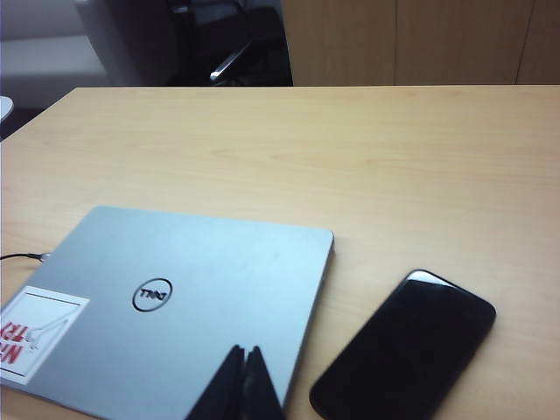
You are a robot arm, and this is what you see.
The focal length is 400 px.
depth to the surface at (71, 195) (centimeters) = 59
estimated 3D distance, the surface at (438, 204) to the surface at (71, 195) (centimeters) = 51
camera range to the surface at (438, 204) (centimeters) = 46
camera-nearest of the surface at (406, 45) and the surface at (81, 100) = surface at (81, 100)
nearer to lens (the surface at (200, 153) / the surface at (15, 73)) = surface at (200, 153)
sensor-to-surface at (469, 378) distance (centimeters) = 31
